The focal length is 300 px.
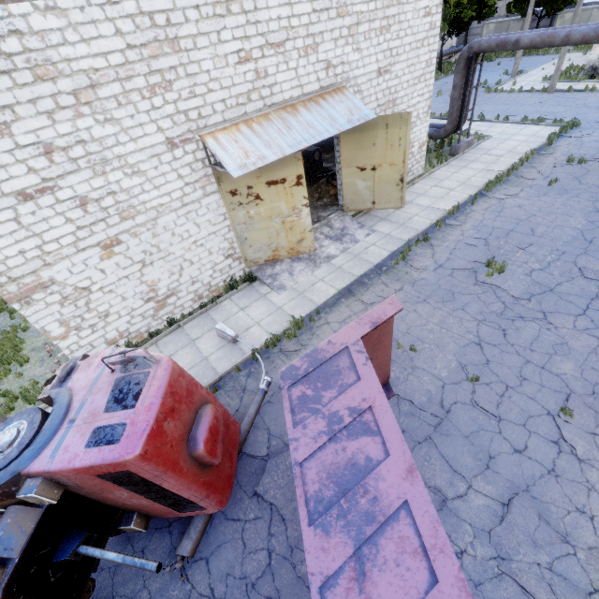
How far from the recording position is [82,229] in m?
8.05

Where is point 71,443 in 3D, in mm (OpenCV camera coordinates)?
(-3475, 2190, 4566)

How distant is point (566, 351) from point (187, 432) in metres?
9.20

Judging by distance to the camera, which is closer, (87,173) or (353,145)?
(87,173)

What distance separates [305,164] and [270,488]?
16.7m

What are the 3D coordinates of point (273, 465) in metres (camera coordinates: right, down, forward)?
(-0.58, 3.73, 6.72)

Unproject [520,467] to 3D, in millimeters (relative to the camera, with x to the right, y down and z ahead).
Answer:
(4455, 3381, 6027)

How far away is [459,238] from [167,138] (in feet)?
35.8

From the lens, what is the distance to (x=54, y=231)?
7684mm

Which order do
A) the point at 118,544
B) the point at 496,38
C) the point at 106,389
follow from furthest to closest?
the point at 496,38
the point at 118,544
the point at 106,389

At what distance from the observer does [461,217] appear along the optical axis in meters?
13.0

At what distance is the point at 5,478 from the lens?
14.7ft

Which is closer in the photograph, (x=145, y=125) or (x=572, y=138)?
(x=145, y=125)

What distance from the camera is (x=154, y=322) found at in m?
10.6

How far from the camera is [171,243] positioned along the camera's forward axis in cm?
974

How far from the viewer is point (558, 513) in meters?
5.43

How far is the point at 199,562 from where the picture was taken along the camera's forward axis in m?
5.74

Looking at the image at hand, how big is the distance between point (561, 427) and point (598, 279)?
5.70 m

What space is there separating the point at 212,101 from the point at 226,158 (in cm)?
175

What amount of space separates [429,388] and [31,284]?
10638 millimetres

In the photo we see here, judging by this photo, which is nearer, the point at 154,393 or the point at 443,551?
the point at 443,551

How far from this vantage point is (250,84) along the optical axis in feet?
29.9

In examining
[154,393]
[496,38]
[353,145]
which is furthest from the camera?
[496,38]
